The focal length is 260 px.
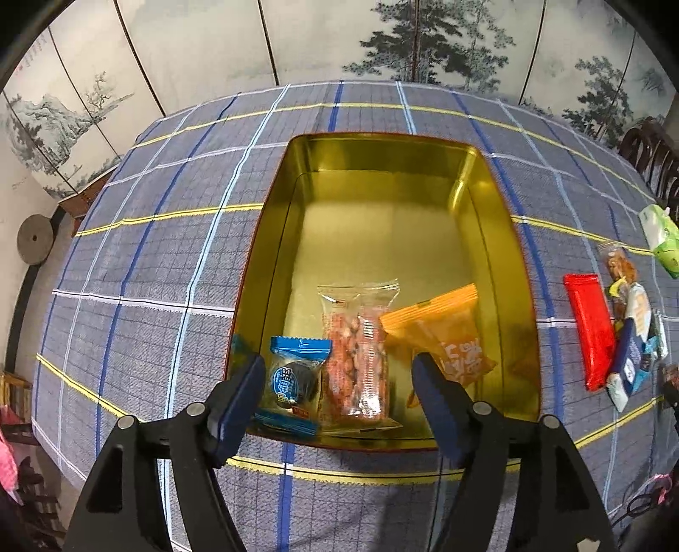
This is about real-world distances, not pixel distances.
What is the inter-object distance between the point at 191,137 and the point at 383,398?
450 millimetres

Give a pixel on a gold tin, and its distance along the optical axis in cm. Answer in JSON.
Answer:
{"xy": [488, 221], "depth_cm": 19.0}

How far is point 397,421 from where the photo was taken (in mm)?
150

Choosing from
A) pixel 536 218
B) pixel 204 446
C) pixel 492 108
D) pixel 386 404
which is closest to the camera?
pixel 204 446

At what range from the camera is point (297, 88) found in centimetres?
37.0

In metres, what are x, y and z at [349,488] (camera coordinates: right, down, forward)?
(0.007, 0.129, 0.133)

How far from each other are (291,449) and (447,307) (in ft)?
0.445

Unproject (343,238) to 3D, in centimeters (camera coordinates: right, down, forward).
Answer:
(0.4, -4.1, 21.3)

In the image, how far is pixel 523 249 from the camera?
19.7cm

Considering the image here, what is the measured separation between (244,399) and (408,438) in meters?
0.116

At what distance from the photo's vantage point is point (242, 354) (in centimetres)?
14.1

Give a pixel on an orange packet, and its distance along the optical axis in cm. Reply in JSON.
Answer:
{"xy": [446, 340], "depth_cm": 13.4}

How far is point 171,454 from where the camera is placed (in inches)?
1.96

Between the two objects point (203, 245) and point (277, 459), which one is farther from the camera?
point (203, 245)

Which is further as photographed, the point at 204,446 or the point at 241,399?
the point at 241,399

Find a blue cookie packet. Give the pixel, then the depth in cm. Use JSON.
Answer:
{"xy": [293, 382], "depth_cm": 14.1}

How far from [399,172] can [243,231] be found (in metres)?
0.161

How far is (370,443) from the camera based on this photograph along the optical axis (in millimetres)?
122

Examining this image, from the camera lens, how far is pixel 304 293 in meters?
0.194

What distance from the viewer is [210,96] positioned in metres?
0.718
